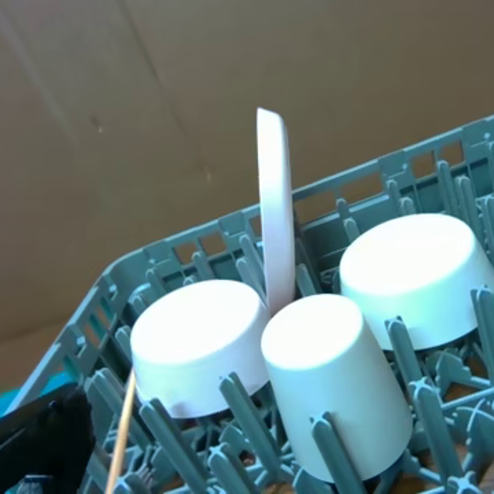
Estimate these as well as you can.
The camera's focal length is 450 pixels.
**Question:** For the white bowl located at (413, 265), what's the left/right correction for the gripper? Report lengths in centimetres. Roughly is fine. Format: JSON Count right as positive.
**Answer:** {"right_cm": 7}

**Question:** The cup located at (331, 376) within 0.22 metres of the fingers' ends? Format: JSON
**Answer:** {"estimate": true}

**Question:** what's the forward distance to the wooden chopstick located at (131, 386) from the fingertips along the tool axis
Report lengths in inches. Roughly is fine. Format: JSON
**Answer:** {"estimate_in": 7}

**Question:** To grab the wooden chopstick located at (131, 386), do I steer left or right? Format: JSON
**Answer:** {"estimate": "left"}

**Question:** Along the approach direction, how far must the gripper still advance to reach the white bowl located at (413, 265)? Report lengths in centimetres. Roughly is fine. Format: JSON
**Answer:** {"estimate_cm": 19}

